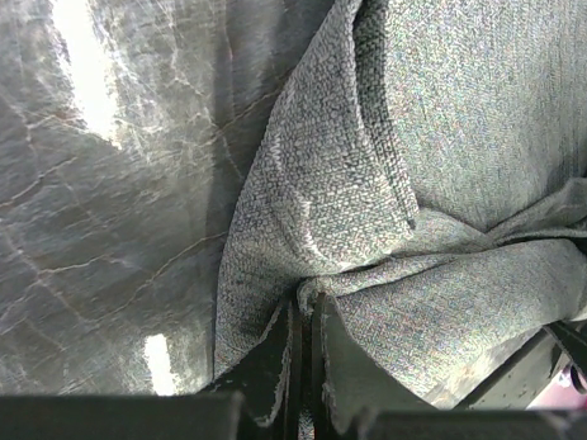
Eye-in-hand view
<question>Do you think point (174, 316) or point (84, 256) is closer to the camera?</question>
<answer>Point (84, 256)</answer>
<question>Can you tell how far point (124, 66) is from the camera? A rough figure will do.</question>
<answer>91 mm</answer>
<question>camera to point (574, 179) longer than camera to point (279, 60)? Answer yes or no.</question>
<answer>Yes</answer>
